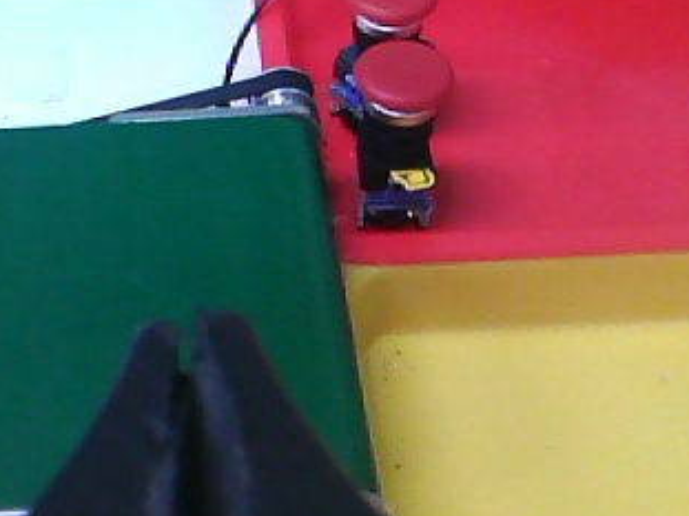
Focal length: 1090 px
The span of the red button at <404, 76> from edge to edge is 3.6 cm.
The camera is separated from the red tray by 54.1 cm.
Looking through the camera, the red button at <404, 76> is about 41.5 cm away.
